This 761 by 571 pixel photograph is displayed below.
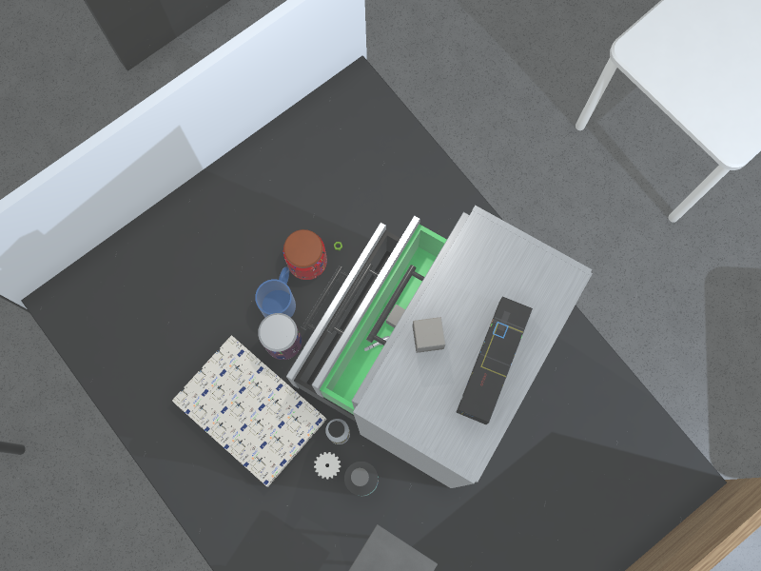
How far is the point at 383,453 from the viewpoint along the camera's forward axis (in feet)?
5.851

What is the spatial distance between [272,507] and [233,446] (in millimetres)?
139

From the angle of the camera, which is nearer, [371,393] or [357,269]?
[371,393]

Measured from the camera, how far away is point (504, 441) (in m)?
1.788

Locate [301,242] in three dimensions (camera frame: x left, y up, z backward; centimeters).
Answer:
(15.4, 8.4, -177.7)

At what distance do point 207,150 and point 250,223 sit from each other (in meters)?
0.169

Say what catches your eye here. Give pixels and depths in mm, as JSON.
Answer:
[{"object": "book", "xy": [249, 410], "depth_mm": 1777}, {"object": "jar", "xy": [304, 254], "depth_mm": 1771}]

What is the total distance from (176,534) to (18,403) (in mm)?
571

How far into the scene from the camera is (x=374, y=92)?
6.422 ft

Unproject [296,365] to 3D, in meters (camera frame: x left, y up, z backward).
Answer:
(0.154, -0.147, -1.674)

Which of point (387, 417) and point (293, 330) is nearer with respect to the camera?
point (387, 417)

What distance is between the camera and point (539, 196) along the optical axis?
2660 mm

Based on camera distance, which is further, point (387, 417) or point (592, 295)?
point (592, 295)

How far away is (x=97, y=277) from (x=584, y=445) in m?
1.029

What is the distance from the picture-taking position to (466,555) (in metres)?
1.739

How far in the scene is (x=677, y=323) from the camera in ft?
8.442

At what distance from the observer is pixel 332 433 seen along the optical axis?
5.540 ft

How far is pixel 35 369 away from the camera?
8.355ft
